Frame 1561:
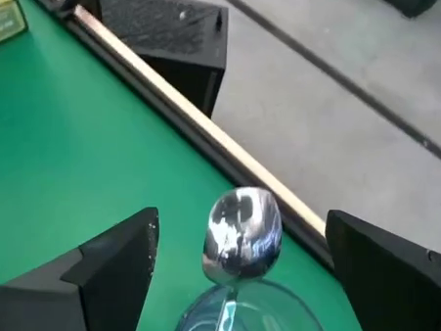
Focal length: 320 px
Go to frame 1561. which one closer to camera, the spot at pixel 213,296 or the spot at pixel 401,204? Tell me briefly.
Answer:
The spot at pixel 213,296 sits closer.
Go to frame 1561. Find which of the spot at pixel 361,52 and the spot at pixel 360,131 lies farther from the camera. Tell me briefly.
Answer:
The spot at pixel 361,52 lies farther out.
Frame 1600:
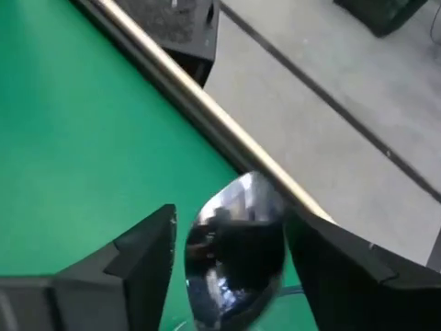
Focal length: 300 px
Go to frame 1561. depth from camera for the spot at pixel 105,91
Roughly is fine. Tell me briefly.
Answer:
Maybe 0.4 m.
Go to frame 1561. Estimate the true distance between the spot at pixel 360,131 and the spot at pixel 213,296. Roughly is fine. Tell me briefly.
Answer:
Around 1.5 m.
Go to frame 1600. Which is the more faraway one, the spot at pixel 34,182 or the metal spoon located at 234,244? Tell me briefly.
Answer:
The spot at pixel 34,182, it's more distant.
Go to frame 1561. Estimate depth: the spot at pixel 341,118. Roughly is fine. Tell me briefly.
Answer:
Approximately 1.6 m.
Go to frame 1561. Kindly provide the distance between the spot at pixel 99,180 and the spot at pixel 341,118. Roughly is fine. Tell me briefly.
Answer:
Best guess: 1.5 m.
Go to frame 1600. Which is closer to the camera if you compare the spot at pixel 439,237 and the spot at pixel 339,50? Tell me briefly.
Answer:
Closer: the spot at pixel 439,237
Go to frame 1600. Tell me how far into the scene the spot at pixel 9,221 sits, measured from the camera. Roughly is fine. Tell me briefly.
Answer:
Its depth is about 0.2 m.
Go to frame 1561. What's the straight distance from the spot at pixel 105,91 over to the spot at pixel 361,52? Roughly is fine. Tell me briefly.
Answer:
Estimated: 1.8 m.
